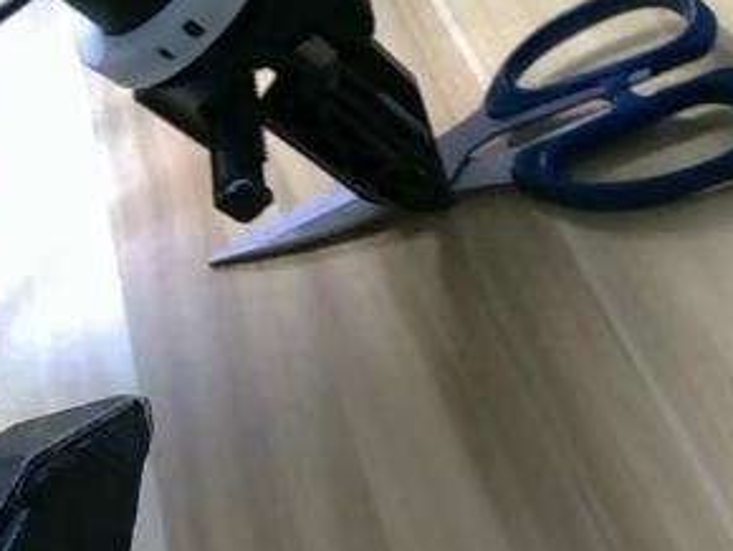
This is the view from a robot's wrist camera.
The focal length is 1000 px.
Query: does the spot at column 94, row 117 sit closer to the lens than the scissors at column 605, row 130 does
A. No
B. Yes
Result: A.
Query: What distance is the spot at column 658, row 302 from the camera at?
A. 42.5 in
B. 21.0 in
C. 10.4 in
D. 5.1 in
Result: C.
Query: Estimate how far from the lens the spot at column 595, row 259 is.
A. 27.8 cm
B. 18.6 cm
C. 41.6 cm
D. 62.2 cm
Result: A.
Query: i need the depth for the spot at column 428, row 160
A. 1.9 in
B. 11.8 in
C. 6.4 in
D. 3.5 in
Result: B.
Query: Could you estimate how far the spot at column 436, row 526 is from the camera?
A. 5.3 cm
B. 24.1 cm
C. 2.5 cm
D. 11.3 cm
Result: B.
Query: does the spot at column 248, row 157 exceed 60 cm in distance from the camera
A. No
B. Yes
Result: A.
